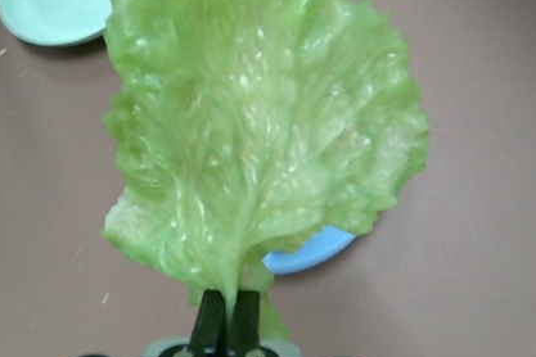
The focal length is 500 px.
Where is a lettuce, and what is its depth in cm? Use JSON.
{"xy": [268, 120], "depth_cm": 14.4}
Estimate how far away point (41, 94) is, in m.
0.532
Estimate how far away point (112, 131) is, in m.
0.147
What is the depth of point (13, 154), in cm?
51.5
